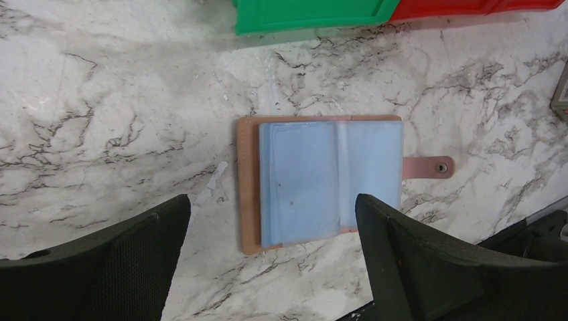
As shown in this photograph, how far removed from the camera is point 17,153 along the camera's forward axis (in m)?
0.161

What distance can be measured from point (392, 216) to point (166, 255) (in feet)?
0.299

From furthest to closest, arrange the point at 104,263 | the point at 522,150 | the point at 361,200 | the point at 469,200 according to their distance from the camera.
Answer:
1. the point at 522,150
2. the point at 469,200
3. the point at 361,200
4. the point at 104,263

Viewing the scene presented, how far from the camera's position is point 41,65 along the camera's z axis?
161 mm

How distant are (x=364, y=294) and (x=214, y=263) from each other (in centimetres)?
15.8

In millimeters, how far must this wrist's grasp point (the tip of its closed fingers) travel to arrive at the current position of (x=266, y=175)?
68

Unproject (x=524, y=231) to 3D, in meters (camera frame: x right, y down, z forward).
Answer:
(0.326, 0.092, 0.393)

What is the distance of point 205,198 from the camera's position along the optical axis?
0.684 feet

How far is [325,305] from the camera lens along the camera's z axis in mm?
268

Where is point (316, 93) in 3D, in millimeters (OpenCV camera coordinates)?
(24, -57, 236)

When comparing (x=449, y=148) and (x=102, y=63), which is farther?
(x=449, y=148)

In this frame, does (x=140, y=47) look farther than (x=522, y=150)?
No

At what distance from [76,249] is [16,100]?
13.4cm

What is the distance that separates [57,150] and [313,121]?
0.169 meters

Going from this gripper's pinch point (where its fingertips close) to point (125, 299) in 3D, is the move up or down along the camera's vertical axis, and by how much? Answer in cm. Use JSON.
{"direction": "down", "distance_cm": 2.3}

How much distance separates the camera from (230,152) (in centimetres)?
21.2

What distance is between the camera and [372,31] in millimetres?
251

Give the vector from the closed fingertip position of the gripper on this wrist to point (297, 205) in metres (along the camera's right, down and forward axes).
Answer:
(0.016, 0.014, 0.079)

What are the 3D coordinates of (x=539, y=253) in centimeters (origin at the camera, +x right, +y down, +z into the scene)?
(32.3, 11.5, 36.7)

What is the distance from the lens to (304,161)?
0.227 m

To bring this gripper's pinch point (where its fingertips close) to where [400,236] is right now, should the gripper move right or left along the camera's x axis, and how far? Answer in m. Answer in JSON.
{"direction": "right", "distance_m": 0.044}

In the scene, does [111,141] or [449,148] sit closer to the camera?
[111,141]

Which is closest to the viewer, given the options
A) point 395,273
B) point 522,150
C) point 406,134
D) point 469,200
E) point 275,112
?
point 395,273

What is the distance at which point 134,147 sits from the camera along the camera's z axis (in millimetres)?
185

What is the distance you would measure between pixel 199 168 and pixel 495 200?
364 millimetres

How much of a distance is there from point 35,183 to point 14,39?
7.9 centimetres

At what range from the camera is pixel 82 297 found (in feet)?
0.227
